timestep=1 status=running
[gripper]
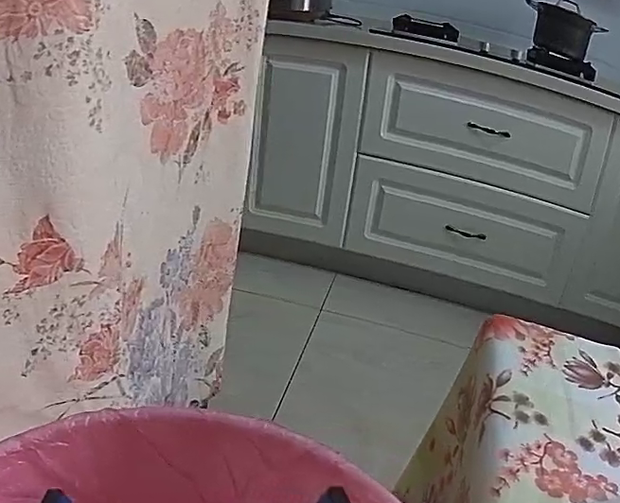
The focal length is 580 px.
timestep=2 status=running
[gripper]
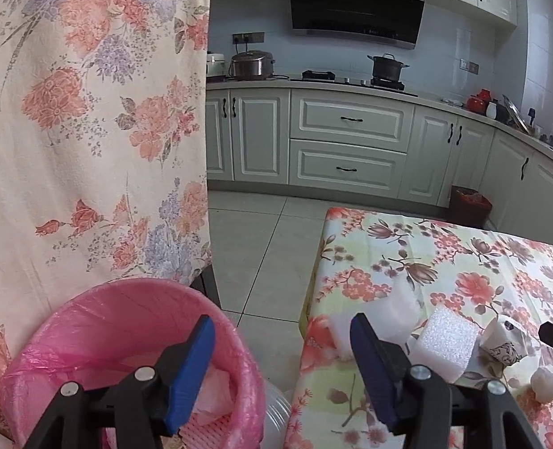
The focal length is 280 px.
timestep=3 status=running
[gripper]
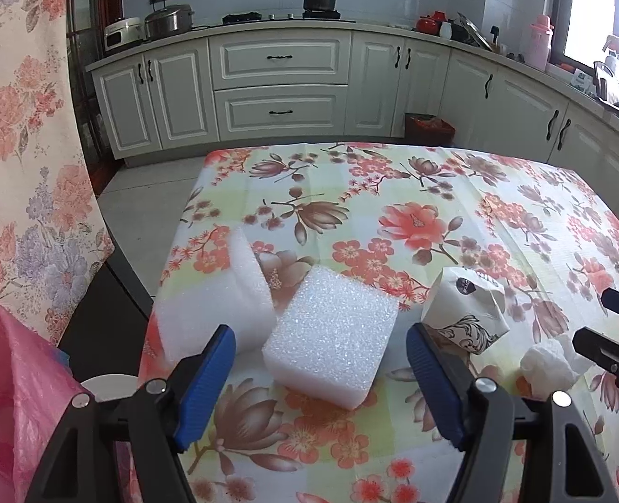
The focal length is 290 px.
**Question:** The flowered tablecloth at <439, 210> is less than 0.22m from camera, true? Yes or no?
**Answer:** No

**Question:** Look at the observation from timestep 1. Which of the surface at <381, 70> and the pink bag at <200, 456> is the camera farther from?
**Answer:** The surface at <381, 70>

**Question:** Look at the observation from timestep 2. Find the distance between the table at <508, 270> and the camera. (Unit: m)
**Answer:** About 0.37m

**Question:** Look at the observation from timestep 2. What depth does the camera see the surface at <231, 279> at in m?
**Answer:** About 1.23m

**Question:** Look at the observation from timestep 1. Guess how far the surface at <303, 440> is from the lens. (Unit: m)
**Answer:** About 0.27m

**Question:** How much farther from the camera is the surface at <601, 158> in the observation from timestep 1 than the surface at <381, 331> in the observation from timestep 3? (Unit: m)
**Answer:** 1.42m

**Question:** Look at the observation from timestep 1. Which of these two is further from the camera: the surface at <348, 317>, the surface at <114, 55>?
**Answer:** The surface at <348, 317>

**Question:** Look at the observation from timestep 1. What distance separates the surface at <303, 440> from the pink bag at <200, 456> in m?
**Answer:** About 0.06m

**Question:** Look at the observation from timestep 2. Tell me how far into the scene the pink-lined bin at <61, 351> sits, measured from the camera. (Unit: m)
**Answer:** About 0.21m

